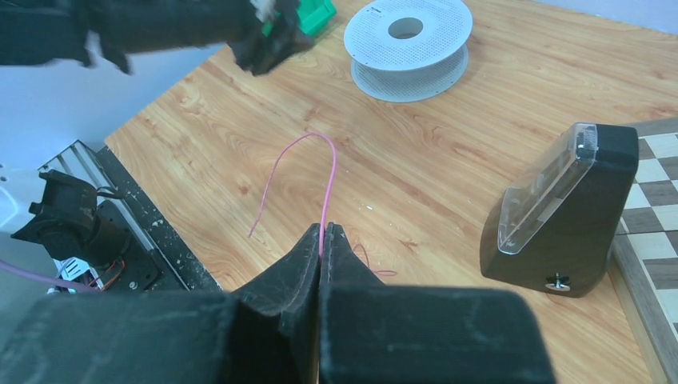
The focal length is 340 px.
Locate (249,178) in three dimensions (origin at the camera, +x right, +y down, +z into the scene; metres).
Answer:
(-0.134, -0.018, 0.537)

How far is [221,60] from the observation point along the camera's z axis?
720 millimetres

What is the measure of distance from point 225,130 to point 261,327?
60.4cm

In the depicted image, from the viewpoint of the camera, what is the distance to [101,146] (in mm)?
703

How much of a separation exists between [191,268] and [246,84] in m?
0.360

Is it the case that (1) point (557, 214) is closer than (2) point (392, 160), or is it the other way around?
(1) point (557, 214)

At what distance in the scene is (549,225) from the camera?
0.277 m

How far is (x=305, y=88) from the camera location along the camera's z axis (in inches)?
24.25

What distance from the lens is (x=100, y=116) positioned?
26.97 inches

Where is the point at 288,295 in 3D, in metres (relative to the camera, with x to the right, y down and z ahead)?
(-0.010, 0.022, 0.073)

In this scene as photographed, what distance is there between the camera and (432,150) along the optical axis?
48.8cm

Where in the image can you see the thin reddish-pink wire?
(333, 172)

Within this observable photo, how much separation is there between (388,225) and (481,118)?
8.41 inches

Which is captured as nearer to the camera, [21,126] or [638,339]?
[638,339]

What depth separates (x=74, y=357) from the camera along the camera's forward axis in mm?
29

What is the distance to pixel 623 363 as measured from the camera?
0.320m

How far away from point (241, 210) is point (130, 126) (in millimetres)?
350

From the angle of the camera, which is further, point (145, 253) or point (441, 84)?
point (441, 84)
